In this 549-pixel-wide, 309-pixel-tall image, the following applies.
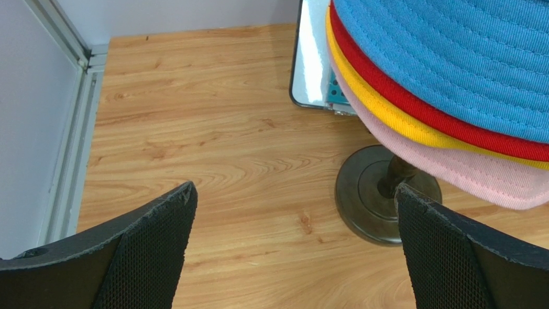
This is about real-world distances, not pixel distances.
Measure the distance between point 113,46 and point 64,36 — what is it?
0.080m

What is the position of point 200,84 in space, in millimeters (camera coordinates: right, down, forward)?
(-131, -127, 618)

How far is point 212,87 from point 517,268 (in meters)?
0.589

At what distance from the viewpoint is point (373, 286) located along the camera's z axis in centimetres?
44.4

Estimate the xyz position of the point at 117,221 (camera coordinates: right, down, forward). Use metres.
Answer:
(-0.047, 0.020, 0.105)

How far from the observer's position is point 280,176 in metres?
0.526

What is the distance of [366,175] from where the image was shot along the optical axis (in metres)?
0.492

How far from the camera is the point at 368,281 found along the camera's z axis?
447 mm

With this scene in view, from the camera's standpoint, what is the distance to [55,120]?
2.036 ft

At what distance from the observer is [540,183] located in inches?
6.76

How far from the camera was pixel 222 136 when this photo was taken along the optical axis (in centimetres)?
56.4

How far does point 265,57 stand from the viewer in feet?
2.110

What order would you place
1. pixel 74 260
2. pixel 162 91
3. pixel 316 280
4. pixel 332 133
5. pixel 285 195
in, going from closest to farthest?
pixel 74 260
pixel 316 280
pixel 285 195
pixel 332 133
pixel 162 91

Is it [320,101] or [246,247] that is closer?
[246,247]

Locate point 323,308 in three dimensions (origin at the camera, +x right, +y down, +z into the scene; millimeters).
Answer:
(63, 197, 435)

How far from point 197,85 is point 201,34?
0.429ft

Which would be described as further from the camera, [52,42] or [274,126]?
[52,42]

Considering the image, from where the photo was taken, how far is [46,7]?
1.942 ft

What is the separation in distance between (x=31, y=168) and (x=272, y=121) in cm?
38.4

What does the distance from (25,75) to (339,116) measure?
507 millimetres

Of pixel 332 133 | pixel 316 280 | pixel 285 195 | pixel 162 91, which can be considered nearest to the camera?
pixel 316 280

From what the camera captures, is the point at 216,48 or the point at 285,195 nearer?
the point at 285,195

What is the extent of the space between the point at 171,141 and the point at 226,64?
0.182 m
